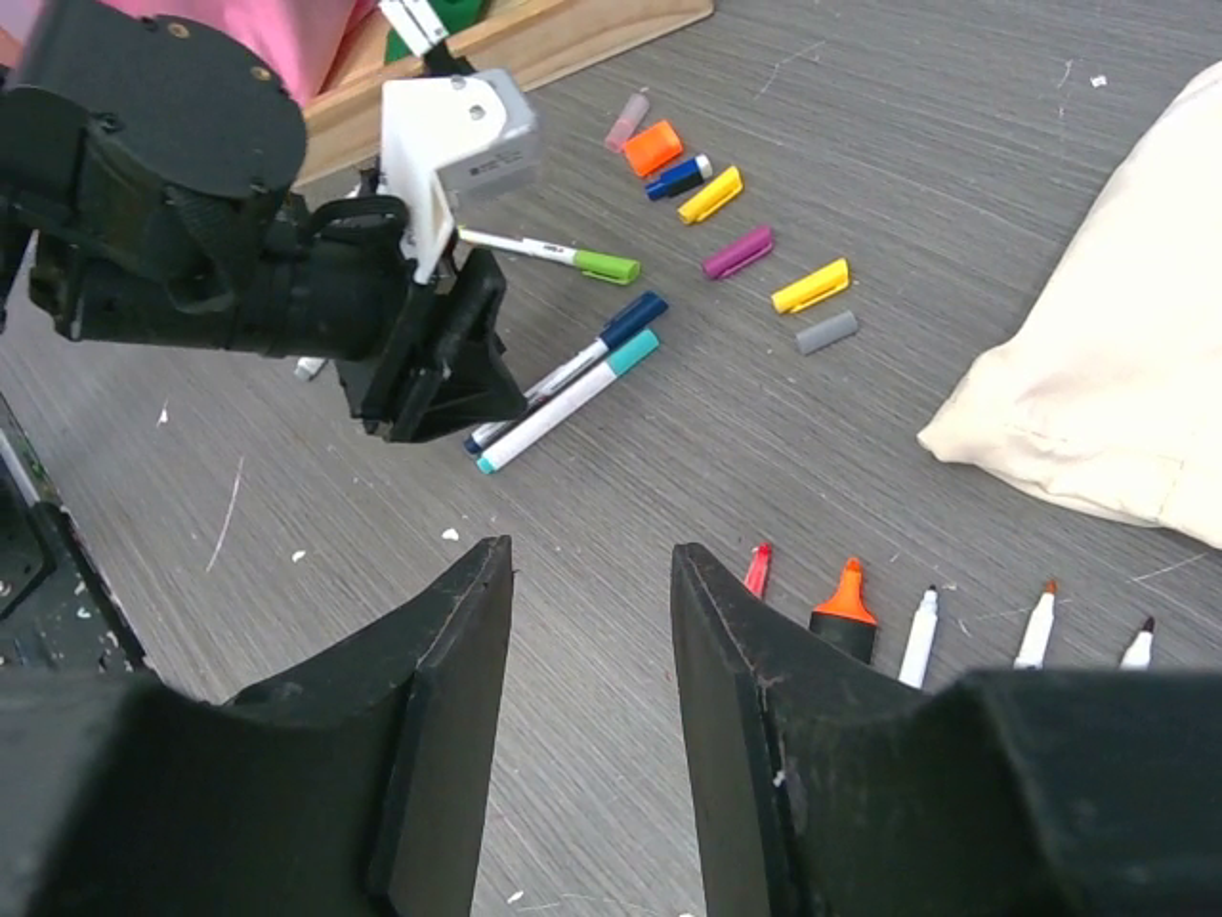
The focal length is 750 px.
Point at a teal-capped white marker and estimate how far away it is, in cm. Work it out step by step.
Location: (642, 344)
Edge pixels: (480, 469), (655, 334)
Apparent span = sqrt((655 - 480)^2 + (469 - 334)^2) = 221 px
True span ≈ 12.4 cm
Distance from the camera = focal length * true span / apparent span = 750 * 12.4 / 221 = 42.1 cm
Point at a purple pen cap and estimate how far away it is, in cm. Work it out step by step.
Location: (753, 247)
Edge pixels: (706, 275), (772, 234)
Apparent span = sqrt((772 - 706)^2 + (275 - 234)^2) = 78 px
True span ≈ 4.2 cm
Distance from the camera = focal length * true span / apparent span = 750 * 4.2 / 78 = 40.4 cm
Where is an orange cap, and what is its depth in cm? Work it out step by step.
Location: (655, 144)
Edge pixels: (628, 162), (677, 135)
Apparent span = sqrt((677 - 628)^2 + (162 - 135)^2) = 56 px
True span ≈ 3.3 cm
Distance from the camera = focal length * true span / apparent span = 750 * 3.3 / 56 = 44.2 cm
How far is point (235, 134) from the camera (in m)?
0.21
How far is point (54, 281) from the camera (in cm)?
25.0
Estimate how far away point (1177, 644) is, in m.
0.29
